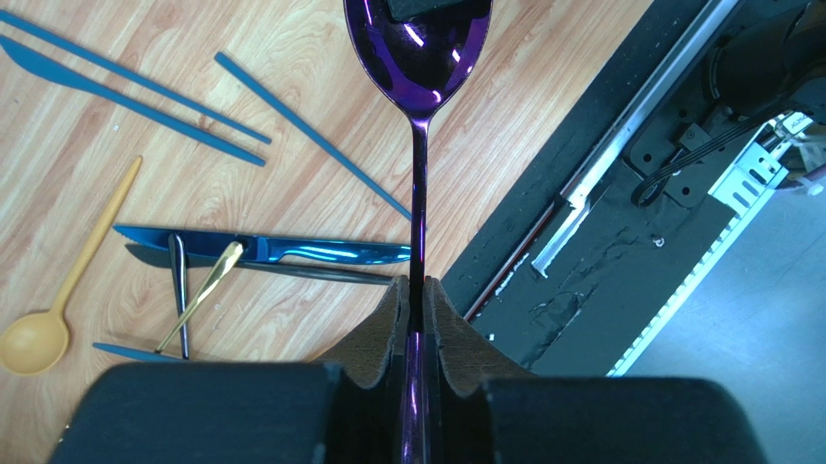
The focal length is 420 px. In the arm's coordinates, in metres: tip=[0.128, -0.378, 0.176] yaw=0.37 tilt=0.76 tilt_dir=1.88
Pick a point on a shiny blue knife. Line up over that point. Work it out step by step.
Shiny blue knife: at (290, 251)
Where the gripper would land: (406, 236)
Offset right in the image ≈ -0.085 m
Offset up in the image ≈ -0.011 m
Image right, in the arm's axes = (cos(yaw), sin(yaw)) = (cos(0.37), sin(0.37)) = (0.932, 0.362)
Image up, in the arm's axes = (-sin(yaw), cos(yaw)) = (-0.362, 0.932)
Move = offset right · image right + offset up · image up = -0.085 · (0.932, 0.362) + (-0.011) · (-0.362, 0.932) = (-0.075, -0.041) m
Goal = tip + move = (0.128, -0.378) + (-0.075, -0.041) = (0.053, -0.419) m
Distance to move = √((-0.075)² + (-0.041)²) = 0.085 m
Lined up before the move (within 0.02 m)? 0.085 ≥ 0.02, so no
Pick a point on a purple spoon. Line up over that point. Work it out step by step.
Purple spoon: at (417, 67)
Where the gripper would land: (406, 236)
Offset right in the image ≈ -0.003 m
Offset up in the image ≈ 0.068 m
Image right, in the arm's axes = (cos(yaw), sin(yaw)) = (cos(0.37), sin(0.37)) = (0.932, 0.362)
Image up, in the arm's axes = (-sin(yaw), cos(yaw)) = (-0.362, 0.932)
Move = offset right · image right + offset up · image up = -0.003 · (0.932, 0.362) + 0.068 · (-0.362, 0.932) = (-0.027, 0.062) m
Goal = tip + move = (0.128, -0.378) + (-0.027, 0.062) = (0.101, -0.316) m
Distance to move = √((-0.027)² + 0.062²) = 0.068 m
Lined up before the move (within 0.02 m)? 0.068 ≥ 0.02, so no
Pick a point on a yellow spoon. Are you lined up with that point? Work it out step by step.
Yellow spoon: at (39, 338)
Where the gripper would land: (406, 236)
Offset right in the image ≈ -0.265 m
Offset up in the image ≈ -0.074 m
Image right, in the arm's axes = (cos(yaw), sin(yaw)) = (cos(0.37), sin(0.37)) = (0.932, 0.362)
Image up, in the arm's axes = (-sin(yaw), cos(yaw)) = (-0.362, 0.932)
Move = offset right · image right + offset up · image up = -0.265 · (0.932, 0.362) + (-0.074) · (-0.362, 0.932) = (-0.220, -0.165) m
Goal = tip + move = (0.128, -0.378) + (-0.220, -0.165) = (-0.092, -0.543) m
Distance to move = √((-0.220)² + (-0.165)²) = 0.275 m
Lined up (within 0.02 m)? 0.275 ≥ 0.02, so no
